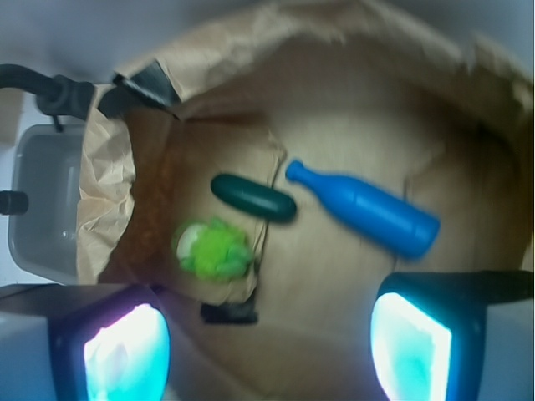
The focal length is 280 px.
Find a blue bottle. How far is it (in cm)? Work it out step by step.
Position in the image: (390, 221)
Edge pixels: (287, 169), (432, 243)
Size in the image = sqrt((432 - 287)^2 + (243 - 169)^2) = 163 px
Actual size: about 11.0 cm
Depth = focal length * actual size / size in the image = 280 * 11.0 / 163 = 18.9 cm
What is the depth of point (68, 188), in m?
0.391
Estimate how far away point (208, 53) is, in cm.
13.1
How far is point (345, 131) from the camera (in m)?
0.212
